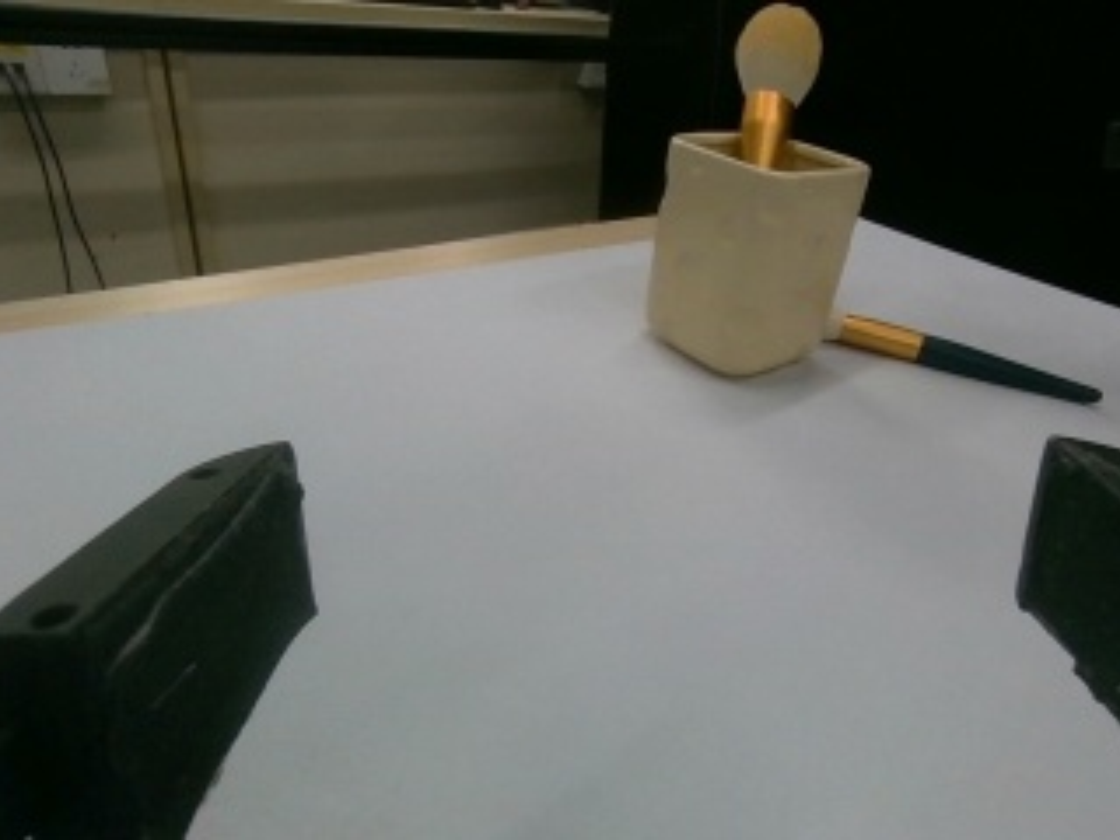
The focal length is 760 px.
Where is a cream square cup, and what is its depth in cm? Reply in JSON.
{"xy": [754, 225], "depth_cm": 35.5}
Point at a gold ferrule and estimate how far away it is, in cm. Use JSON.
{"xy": [764, 106], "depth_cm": 38.1}
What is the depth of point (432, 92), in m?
1.574
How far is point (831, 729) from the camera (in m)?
0.217
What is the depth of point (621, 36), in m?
1.354
